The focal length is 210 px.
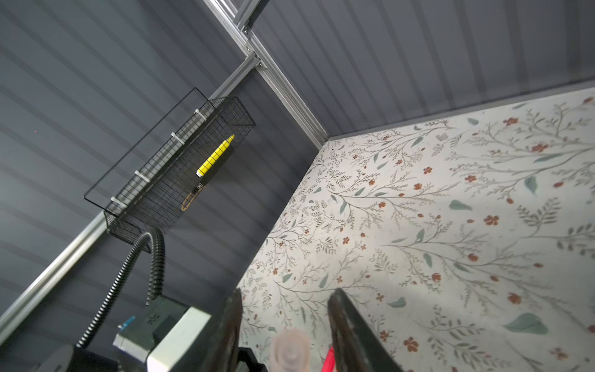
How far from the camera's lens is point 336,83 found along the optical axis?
631 millimetres

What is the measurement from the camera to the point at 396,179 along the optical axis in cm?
46.1

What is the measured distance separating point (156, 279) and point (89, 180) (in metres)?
0.50

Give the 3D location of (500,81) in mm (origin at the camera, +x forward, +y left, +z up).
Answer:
(408, -421, 184)

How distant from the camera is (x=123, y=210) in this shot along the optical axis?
1.634 feet

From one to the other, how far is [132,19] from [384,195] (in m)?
0.73

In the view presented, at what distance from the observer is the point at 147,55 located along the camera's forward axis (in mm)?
537

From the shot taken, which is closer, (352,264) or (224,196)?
(352,264)

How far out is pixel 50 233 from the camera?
447mm

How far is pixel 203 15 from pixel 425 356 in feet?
2.81

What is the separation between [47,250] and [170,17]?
60.2 centimetres

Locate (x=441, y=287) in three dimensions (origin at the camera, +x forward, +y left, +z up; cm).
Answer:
(29.1, -21.7, -13.9)

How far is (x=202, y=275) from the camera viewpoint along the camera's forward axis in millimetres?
616

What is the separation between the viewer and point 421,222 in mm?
365

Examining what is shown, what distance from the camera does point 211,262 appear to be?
2.071 feet

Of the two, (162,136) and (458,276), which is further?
(162,136)

